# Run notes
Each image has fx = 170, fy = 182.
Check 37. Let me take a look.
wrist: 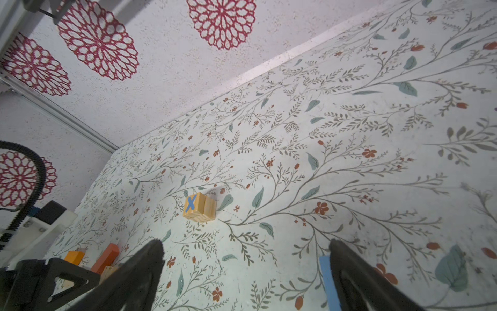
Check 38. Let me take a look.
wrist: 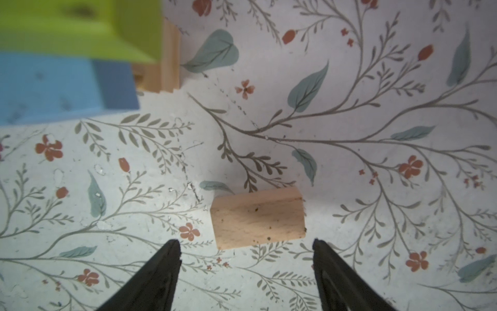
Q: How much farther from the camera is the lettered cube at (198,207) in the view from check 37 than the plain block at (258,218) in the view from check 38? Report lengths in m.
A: 0.147
